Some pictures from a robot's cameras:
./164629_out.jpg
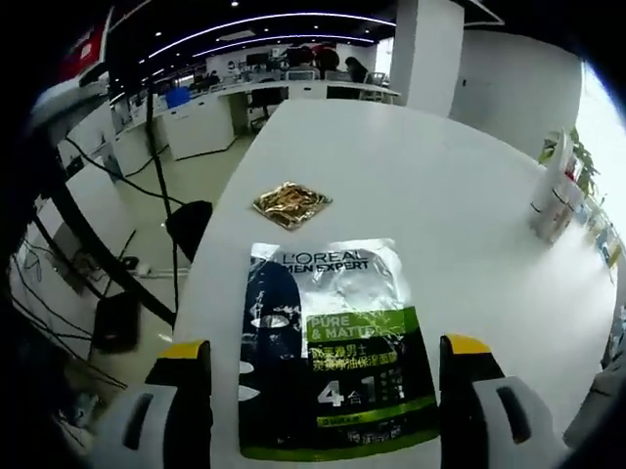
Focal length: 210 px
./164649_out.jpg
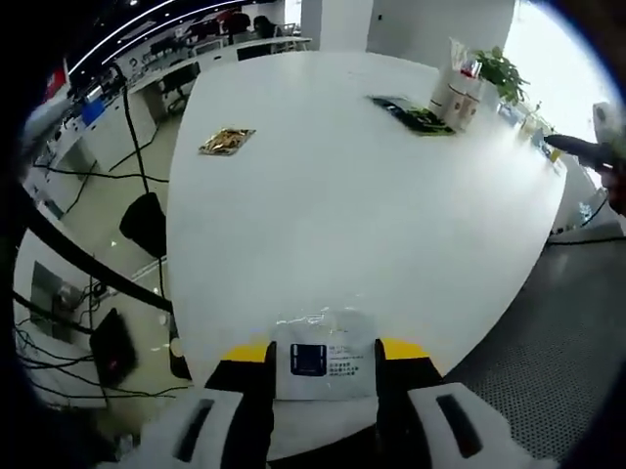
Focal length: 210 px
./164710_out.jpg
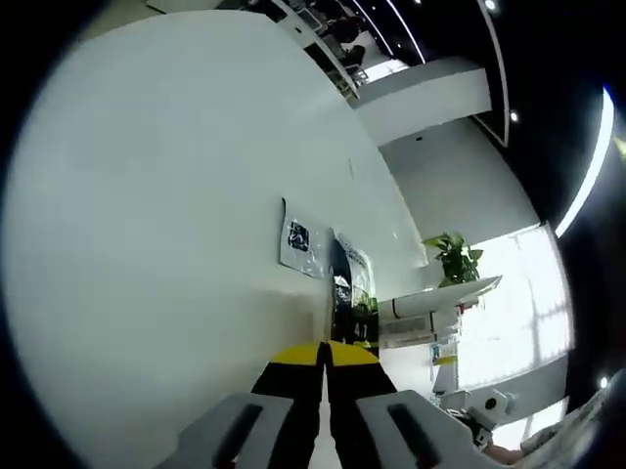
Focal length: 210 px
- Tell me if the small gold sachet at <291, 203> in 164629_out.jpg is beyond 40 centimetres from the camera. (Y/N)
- N
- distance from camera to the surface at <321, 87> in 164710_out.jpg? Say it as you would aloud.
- forty-five centimetres
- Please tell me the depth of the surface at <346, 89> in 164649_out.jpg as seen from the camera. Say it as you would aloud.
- thirty-four centimetres
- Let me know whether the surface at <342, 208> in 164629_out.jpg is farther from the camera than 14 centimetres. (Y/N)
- Y
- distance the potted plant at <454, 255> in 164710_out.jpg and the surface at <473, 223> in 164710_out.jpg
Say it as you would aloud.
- one hundred seventy-five centimetres
